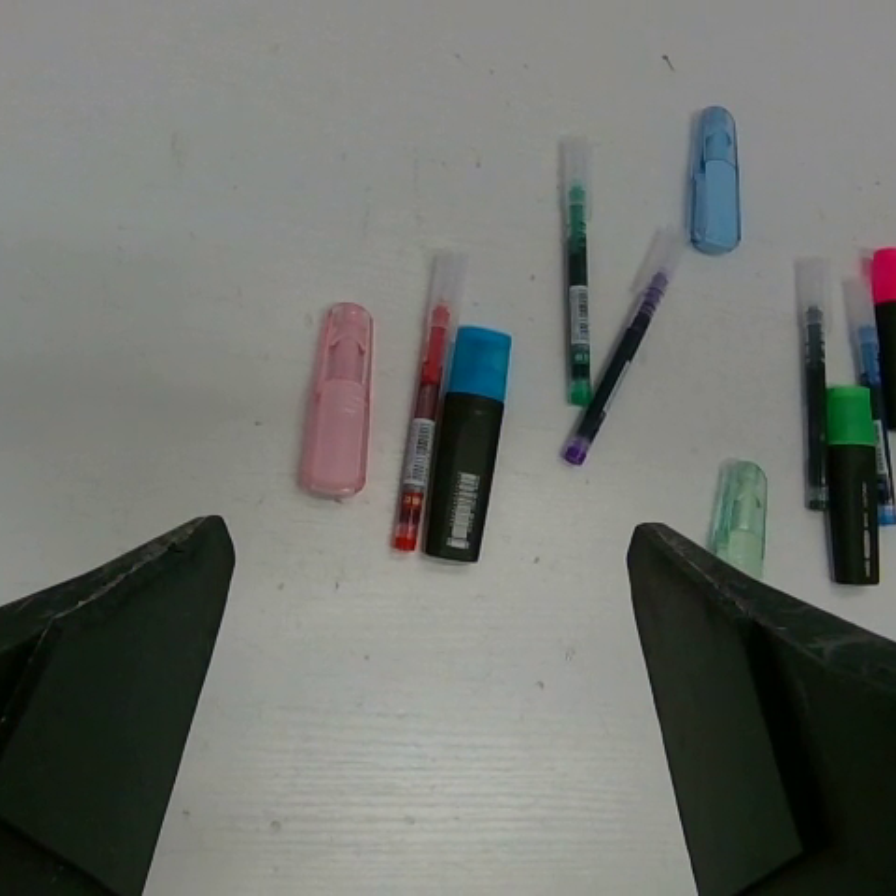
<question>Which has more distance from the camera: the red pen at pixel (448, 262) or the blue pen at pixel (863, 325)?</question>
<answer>The blue pen</answer>
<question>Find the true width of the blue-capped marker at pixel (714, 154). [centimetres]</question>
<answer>Around 2.5 centimetres</answer>
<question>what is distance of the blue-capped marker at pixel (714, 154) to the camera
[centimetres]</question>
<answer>Around 39.2 centimetres</answer>
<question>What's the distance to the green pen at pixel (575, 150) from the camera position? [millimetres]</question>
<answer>Around 381 millimetres</answer>
